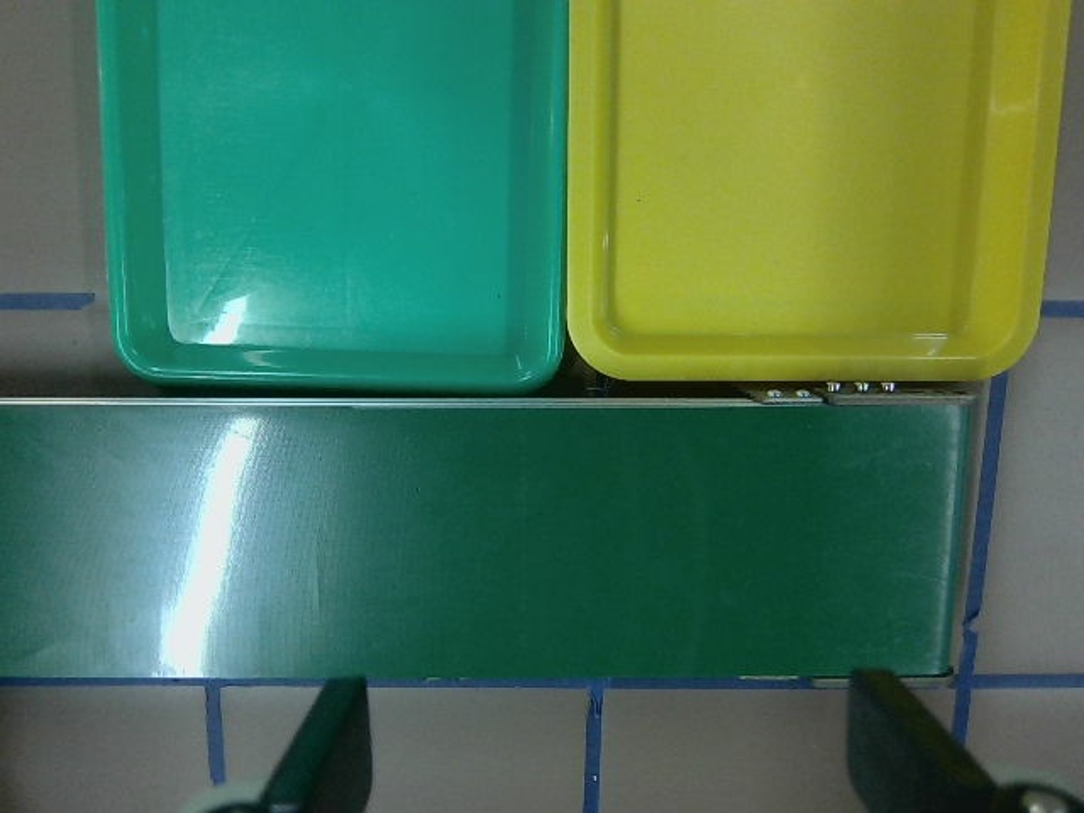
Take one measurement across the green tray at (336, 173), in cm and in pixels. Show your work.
Physical span: about 24.8 cm
Edge pixels: (107, 195), (563, 195)
Apparent span = 563 - 107 = 456 px
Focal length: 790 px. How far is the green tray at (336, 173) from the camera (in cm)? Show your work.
Distance = focal length * physical span / apparent span = 790 * 24.8 / 456 = 43.0 cm
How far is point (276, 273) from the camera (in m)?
0.456
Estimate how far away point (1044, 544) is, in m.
0.493
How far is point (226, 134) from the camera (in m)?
0.443
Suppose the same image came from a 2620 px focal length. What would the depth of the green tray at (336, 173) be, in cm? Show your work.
Distance = focal length * physical span / apparent span = 2620 * 24.8 / 456 = 142.5 cm
